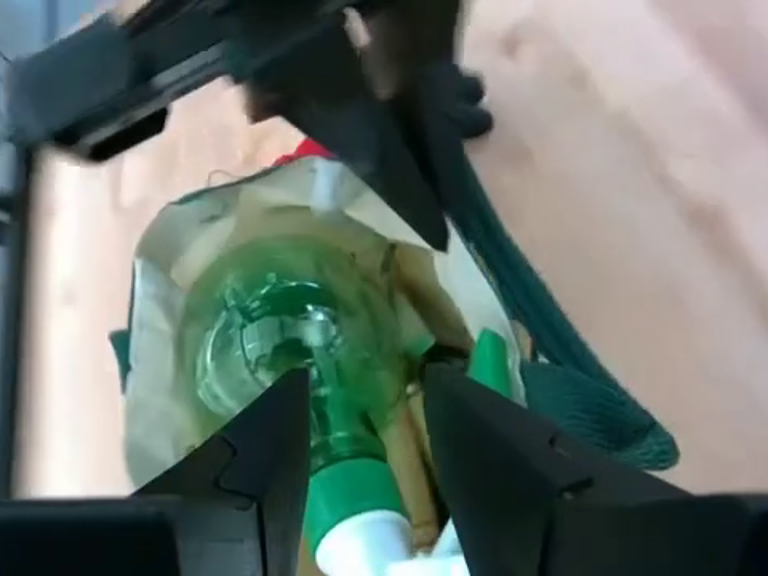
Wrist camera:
fingertips to the green spray bottle seen at (285, 346): 2.8 in
